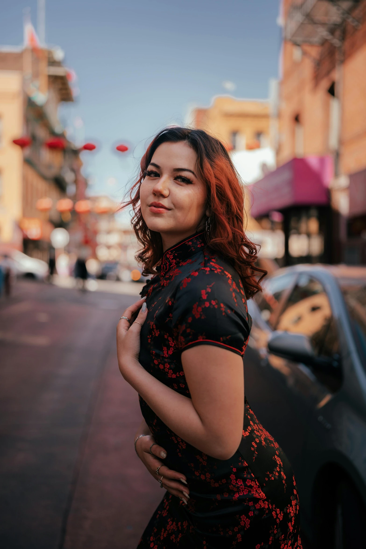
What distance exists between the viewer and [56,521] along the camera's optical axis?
3.18 m

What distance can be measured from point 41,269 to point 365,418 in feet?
96.9

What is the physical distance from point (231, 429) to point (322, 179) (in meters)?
13.9

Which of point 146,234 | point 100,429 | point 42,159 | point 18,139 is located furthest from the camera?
point 42,159

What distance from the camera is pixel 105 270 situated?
128ft

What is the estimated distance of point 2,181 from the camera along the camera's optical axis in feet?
103

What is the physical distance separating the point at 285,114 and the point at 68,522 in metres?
17.9

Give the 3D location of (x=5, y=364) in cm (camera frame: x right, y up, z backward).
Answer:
(-269, -136, -734)

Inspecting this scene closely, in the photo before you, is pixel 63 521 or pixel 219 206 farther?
pixel 63 521

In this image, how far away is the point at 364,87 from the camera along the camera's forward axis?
12047 millimetres

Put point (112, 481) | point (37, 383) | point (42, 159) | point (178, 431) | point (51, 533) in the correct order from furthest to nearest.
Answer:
point (42, 159) → point (37, 383) → point (112, 481) → point (51, 533) → point (178, 431)

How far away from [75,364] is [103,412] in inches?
95.1

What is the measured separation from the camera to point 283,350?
278 centimetres

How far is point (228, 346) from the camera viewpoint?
1.18 metres

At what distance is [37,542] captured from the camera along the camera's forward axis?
2928mm

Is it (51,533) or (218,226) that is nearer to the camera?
(218,226)

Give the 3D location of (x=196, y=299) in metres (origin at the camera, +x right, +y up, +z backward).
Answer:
(0.03, -0.06, -1.22)

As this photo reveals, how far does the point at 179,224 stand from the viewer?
4.68 feet

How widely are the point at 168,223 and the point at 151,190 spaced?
11 centimetres

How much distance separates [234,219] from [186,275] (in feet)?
0.92

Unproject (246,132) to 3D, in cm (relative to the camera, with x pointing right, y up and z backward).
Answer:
(434, 962, -3294)

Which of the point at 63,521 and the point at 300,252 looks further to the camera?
the point at 300,252

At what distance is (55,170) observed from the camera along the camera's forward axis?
44.1m
